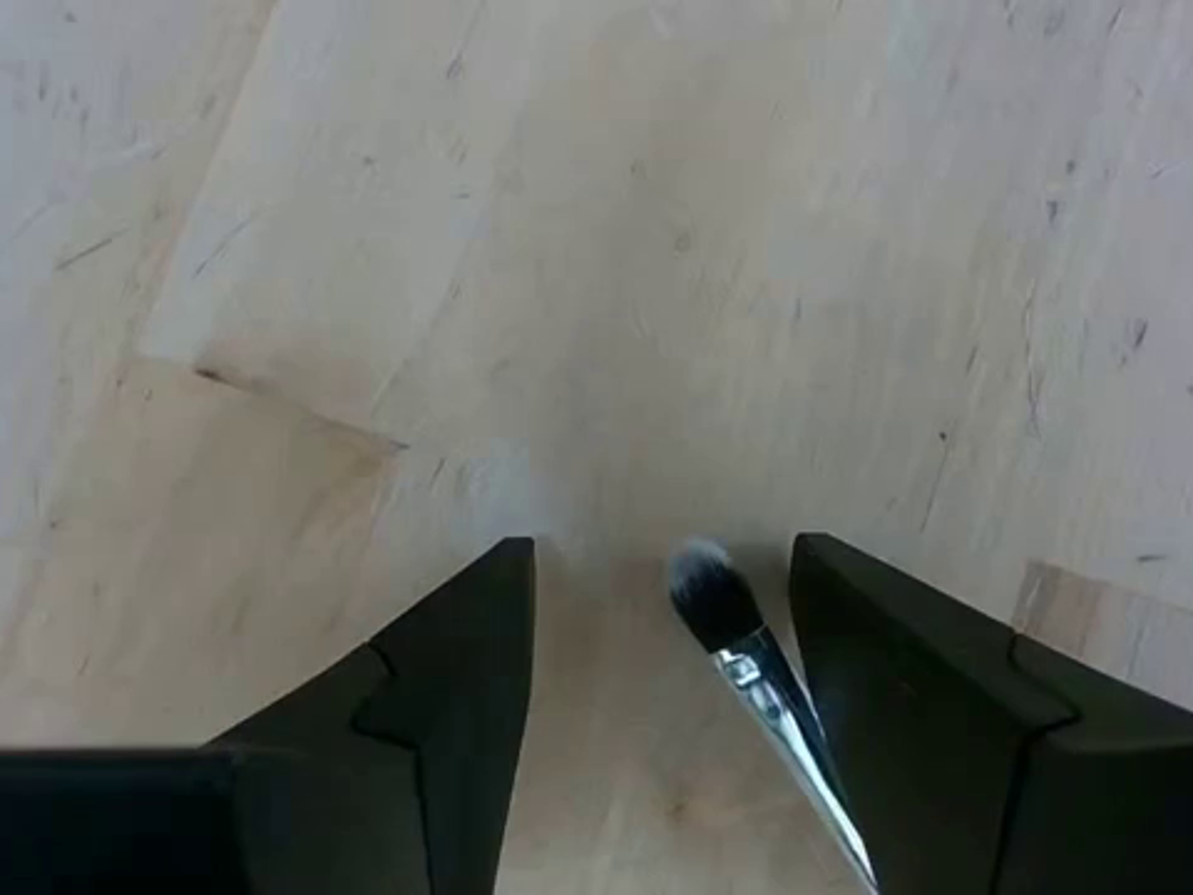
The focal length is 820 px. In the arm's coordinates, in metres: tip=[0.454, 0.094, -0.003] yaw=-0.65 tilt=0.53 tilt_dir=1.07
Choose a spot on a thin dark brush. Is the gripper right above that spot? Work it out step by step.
Thin dark brush: pixel (712, 595)
Going straight down, the gripper lands at: (685, 579)
Offset right in the image ~ 0.003 m
Offset up in the image ~ -0.001 m
Image right, in the arm's axes = (cos(yaw), sin(yaw)) = (cos(-0.65), sin(-0.65)) = (0.796, -0.605)
Image up, in the arm's axes = (-sin(yaw), cos(yaw)) = (0.605, 0.796)
Move = offset right * image right + offset up * image up = 0.003 * (0.796, -0.605) + (-0.001) * (0.605, 0.796) = (0.002, -0.003) m
Target = tip + move = (0.454, 0.094) + (0.002, -0.003) = (0.456, 0.091) m
Length of the move = sqrt(0.002**2 + (-0.003)**2) = 0.004 m
Lined up (within 0.02 m)? 0.004 < 0.02, so yes
